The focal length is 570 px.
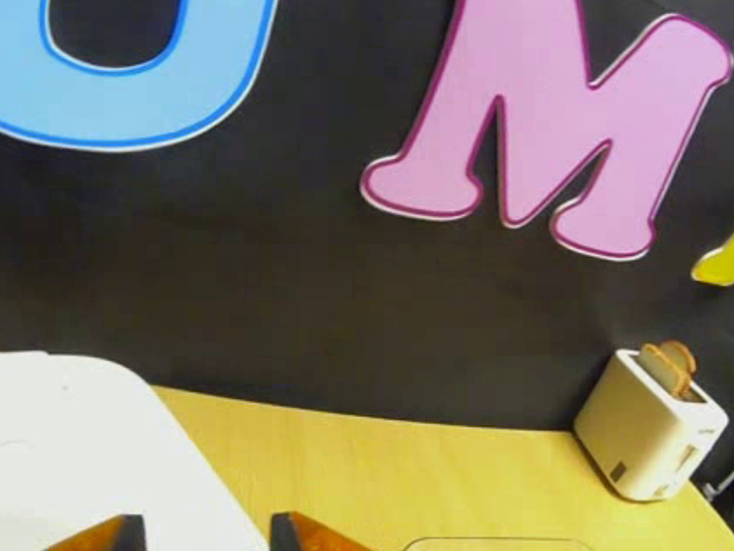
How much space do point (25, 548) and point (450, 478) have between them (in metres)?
0.554

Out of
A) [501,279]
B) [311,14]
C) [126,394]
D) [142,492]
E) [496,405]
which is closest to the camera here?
[142,492]

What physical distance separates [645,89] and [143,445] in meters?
0.550

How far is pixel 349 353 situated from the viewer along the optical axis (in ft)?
2.078

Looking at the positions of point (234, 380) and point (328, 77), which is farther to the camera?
point (234, 380)

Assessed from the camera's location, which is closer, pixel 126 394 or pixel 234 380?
pixel 126 394

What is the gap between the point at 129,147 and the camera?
1.361 feet

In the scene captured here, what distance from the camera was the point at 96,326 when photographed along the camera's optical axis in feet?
1.795

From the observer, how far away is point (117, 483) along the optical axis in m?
0.267

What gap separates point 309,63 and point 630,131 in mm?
323

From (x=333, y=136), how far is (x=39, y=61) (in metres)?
0.252

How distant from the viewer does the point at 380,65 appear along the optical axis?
42.4 centimetres

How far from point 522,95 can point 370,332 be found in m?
0.323

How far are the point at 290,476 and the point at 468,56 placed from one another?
510 millimetres

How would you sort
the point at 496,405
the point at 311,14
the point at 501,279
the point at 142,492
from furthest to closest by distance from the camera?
1. the point at 496,405
2. the point at 501,279
3. the point at 311,14
4. the point at 142,492

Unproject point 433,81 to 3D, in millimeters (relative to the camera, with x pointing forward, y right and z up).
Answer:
(440, 62, 180)

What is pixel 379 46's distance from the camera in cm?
41.4

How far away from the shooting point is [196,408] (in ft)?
2.127

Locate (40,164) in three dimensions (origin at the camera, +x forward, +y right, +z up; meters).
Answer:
(0.409, -0.273, 0.111)

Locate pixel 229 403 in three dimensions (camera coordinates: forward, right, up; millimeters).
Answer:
(680, -170, -187)

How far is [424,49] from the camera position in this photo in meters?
0.423

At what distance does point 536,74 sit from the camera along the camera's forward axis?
0.449 m
